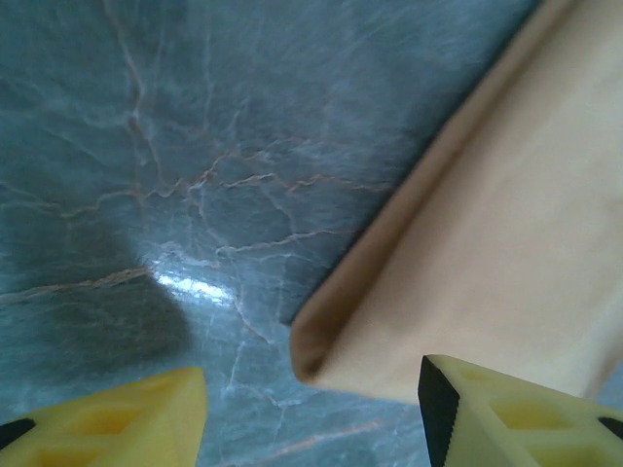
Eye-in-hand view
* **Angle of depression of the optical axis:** 49°
